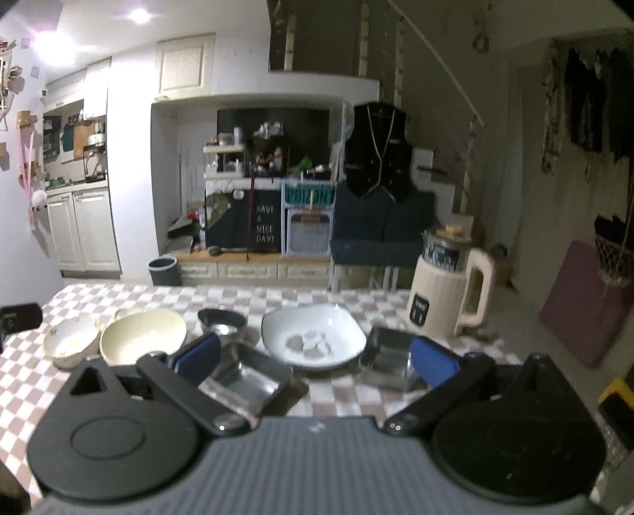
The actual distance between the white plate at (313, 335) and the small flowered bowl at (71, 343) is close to 525 mm.
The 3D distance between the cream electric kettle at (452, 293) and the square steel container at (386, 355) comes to 173 mm.
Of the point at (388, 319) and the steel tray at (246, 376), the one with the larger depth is the point at (388, 319).
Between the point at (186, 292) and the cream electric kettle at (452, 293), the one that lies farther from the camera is the point at (186, 292).
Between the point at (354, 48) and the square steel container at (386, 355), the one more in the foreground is the square steel container at (386, 355).
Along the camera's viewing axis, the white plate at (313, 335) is 576 mm out.
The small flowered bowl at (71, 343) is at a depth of 441 mm.
